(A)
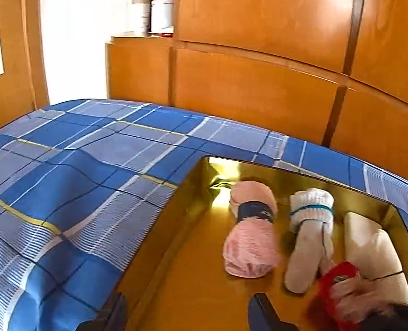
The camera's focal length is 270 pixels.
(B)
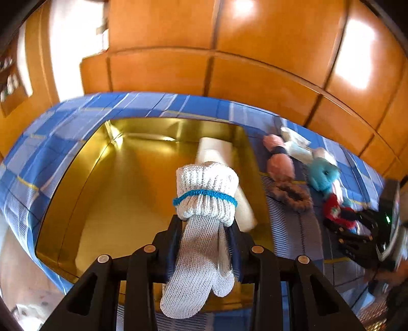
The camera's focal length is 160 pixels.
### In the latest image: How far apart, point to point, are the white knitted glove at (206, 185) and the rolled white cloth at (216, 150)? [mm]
168 mm

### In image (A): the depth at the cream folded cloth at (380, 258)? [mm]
215 mm

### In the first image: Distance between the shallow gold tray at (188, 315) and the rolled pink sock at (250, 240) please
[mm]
87 mm

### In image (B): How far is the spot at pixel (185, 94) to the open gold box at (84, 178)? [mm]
376 mm

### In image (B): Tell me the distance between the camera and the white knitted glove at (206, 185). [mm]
105 mm

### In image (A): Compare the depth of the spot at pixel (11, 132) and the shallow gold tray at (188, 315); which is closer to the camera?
The shallow gold tray at (188, 315)

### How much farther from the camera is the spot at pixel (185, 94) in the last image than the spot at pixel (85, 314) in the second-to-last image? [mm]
249 mm

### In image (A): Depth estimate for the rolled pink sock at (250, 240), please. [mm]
238 mm

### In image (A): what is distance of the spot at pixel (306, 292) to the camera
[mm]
230 mm

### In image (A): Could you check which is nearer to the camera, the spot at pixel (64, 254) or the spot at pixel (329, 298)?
The spot at pixel (329, 298)

